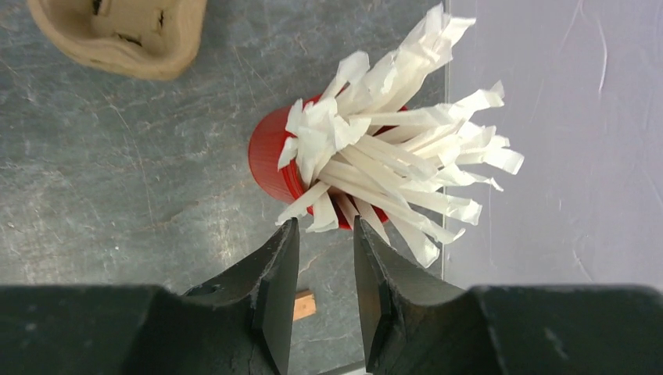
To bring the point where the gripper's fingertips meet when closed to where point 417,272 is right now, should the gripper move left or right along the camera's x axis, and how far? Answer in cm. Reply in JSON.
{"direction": "right", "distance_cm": 2.4}

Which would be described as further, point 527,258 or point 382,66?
point 527,258

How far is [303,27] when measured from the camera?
14.39 inches

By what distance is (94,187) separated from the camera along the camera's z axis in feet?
1.001

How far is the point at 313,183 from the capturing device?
0.750ft

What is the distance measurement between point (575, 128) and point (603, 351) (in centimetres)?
40.0

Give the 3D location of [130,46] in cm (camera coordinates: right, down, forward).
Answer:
(-15.2, -10.9, 25.6)

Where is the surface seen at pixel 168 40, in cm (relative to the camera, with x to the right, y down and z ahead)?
(-13.1, -12.1, 27.2)

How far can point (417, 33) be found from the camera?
169 millimetres

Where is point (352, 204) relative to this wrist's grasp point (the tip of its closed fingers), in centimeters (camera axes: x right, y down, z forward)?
(1.8, -0.5, 9.4)

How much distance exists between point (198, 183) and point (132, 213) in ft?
0.214

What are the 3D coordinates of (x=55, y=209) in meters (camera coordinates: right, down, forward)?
(-0.242, 0.019, 0.295)

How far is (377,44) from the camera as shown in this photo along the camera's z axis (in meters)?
0.403

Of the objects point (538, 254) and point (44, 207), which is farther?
point (538, 254)

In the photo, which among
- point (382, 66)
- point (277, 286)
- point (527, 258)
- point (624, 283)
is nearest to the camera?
point (277, 286)

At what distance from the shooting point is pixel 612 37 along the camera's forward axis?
31.2 cm

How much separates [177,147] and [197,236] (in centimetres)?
9.2

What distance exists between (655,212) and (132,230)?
0.476 metres

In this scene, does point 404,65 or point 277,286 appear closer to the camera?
point 277,286

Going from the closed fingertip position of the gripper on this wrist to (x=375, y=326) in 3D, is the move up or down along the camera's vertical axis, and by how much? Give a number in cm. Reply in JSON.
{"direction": "down", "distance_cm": 1.7}

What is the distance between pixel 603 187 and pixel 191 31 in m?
0.400

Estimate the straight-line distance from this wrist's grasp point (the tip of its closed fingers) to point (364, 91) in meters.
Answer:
0.066

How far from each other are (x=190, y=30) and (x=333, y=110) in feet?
0.588

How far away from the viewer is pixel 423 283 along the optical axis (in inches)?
3.10

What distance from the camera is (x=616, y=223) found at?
0.322 meters

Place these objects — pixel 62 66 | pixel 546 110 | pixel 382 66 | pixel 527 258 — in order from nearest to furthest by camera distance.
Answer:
pixel 382 66
pixel 62 66
pixel 546 110
pixel 527 258

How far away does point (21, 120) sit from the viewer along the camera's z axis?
280mm
